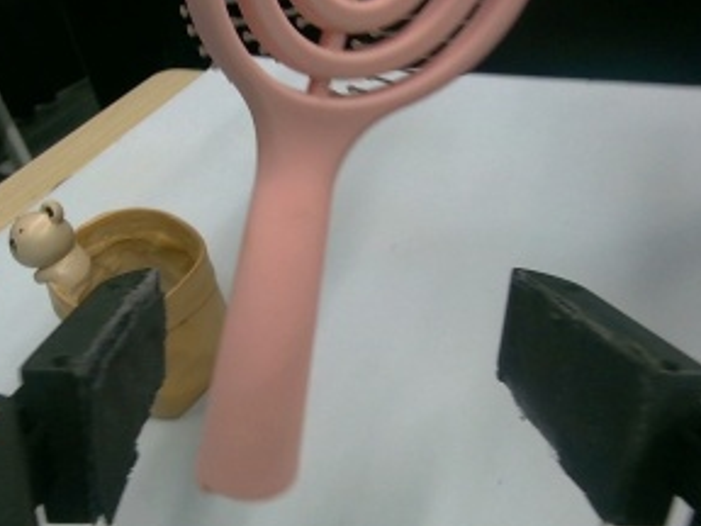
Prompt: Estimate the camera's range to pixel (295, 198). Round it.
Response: 13 cm

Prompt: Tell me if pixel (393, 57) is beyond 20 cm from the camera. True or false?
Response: false

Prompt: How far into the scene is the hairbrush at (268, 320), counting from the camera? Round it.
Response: 14 cm

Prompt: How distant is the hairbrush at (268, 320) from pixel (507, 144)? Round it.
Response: 34 cm

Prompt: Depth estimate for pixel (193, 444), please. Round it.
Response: 24 cm

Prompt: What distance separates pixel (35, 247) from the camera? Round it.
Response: 21 cm

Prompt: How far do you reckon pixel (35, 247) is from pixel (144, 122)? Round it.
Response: 32 cm

